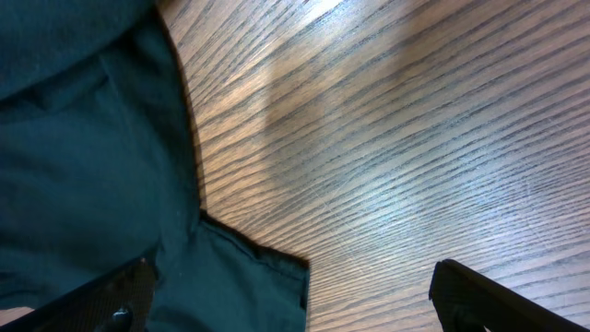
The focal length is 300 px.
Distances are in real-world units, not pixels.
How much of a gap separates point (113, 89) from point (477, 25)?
0.17 meters

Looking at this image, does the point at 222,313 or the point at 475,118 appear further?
the point at 222,313

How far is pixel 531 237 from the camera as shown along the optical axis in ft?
0.49

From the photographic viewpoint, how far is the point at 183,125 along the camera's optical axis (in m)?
0.17

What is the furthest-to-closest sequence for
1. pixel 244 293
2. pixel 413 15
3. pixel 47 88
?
pixel 244 293
pixel 47 88
pixel 413 15

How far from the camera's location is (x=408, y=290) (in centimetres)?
19.0

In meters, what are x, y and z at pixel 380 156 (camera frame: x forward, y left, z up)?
(0.150, -0.044, 0.004)

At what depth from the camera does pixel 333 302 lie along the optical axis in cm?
21.4

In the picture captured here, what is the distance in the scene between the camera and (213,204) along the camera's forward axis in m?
0.20

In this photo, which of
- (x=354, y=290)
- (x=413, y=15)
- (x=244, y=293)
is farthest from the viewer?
(x=244, y=293)

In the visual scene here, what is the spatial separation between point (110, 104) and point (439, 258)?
0.21 m

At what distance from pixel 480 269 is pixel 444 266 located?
0.10 m

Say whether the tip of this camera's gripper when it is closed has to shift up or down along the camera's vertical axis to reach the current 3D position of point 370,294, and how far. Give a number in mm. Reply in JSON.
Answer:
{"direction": "down", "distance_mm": 52}

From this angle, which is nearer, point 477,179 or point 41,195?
point 477,179

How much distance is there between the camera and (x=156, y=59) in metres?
0.15

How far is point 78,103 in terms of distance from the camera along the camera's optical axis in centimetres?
17.1

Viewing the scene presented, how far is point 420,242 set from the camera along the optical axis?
16.9cm

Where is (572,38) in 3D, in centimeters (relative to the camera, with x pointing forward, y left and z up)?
(10.8, -10.1, 4.6)

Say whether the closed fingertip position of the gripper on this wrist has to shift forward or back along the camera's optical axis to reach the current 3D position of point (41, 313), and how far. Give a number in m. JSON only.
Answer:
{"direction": "back", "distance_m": 0.035}

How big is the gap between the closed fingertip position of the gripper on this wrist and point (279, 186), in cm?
8.3

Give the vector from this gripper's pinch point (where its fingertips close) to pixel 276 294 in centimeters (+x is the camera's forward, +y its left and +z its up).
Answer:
(12.6, 1.2, -6.1)

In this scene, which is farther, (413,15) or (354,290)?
(354,290)

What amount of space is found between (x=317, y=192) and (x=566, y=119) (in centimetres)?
11.4

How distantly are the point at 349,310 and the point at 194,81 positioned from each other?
0.602 feet

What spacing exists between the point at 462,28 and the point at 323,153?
0.08 metres

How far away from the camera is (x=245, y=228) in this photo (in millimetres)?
199

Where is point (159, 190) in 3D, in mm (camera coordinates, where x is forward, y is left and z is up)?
(190, 85, -16)
